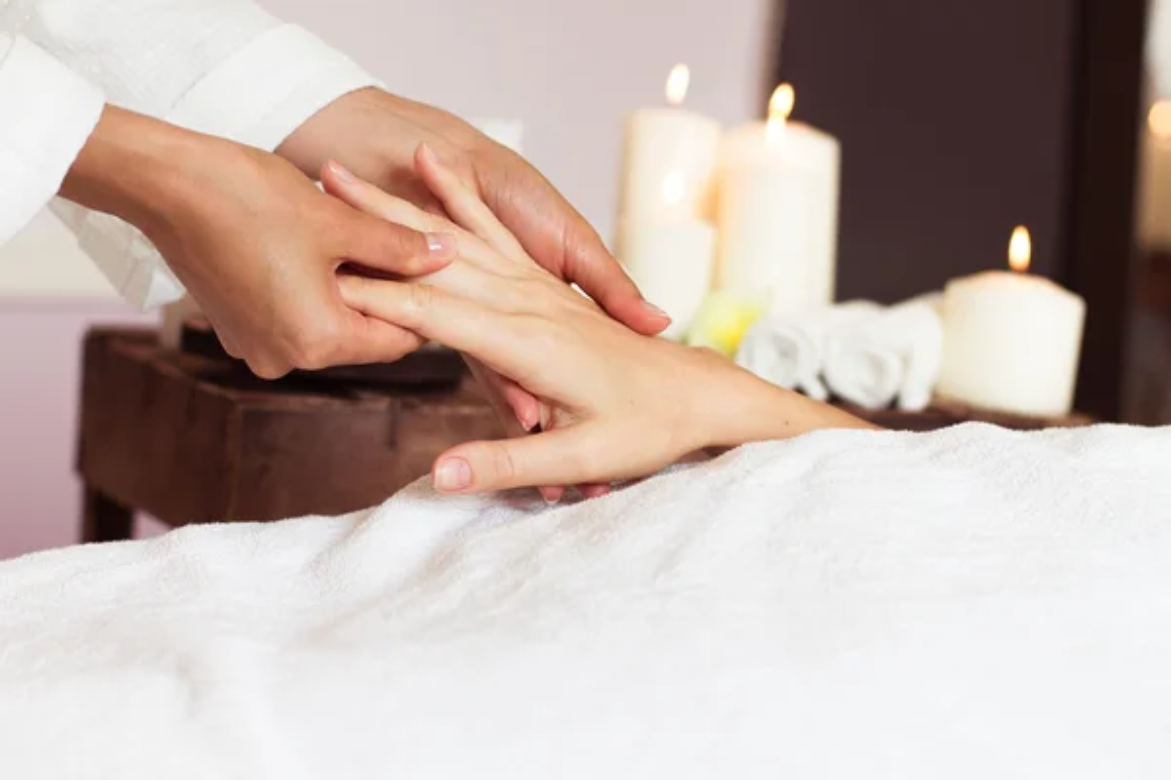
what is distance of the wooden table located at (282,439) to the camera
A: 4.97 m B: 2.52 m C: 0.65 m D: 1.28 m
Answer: D: 1.28 m
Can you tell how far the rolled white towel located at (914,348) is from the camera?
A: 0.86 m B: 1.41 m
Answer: B: 1.41 m
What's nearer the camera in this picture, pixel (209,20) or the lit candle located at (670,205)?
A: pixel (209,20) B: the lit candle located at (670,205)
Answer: A: pixel (209,20)
